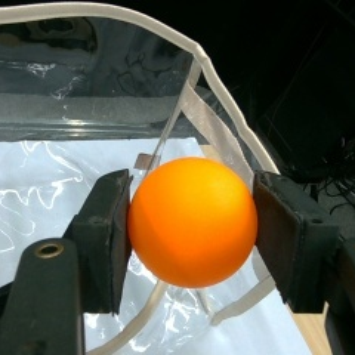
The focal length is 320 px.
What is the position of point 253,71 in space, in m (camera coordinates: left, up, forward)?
(-0.305, 0.426, 1.303)

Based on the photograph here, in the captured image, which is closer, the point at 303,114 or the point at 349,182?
the point at 303,114

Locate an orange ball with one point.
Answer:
(193, 222)

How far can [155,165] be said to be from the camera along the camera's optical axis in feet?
1.365

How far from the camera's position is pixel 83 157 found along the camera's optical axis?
428 millimetres

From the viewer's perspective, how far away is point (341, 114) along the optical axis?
1.374 m

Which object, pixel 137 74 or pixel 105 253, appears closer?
pixel 105 253

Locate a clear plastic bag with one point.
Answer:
[0, 193]

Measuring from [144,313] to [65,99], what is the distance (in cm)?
28.4

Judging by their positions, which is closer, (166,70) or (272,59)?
(166,70)

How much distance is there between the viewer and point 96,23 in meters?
0.282

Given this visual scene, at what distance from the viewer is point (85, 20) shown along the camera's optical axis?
0.277 meters

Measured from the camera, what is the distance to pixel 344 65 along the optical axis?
1.242 m

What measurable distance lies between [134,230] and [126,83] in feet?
0.948

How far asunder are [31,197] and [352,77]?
4.254 ft

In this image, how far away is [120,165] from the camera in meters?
0.447

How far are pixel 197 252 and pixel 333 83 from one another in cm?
142.3

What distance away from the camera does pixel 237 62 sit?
1269mm

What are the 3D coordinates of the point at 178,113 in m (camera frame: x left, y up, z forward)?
(0.000, 0.068, 0.338)
